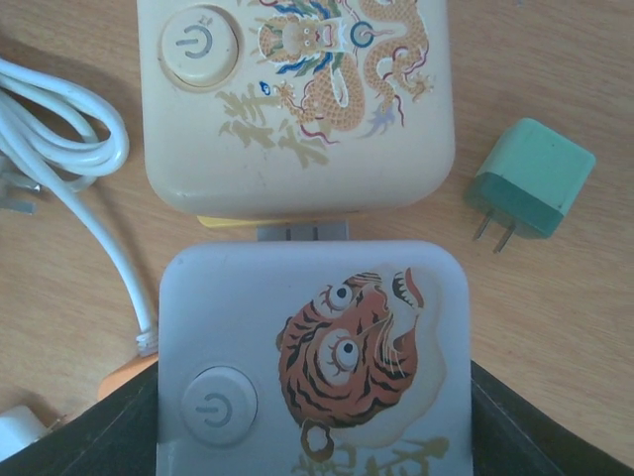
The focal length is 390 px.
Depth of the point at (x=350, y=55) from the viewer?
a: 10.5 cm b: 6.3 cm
b
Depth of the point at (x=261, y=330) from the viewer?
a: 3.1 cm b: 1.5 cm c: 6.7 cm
c
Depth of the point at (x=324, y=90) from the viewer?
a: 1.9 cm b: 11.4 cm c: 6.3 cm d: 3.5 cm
c
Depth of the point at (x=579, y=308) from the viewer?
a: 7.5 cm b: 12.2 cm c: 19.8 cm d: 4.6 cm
c
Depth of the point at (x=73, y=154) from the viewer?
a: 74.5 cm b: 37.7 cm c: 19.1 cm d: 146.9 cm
c
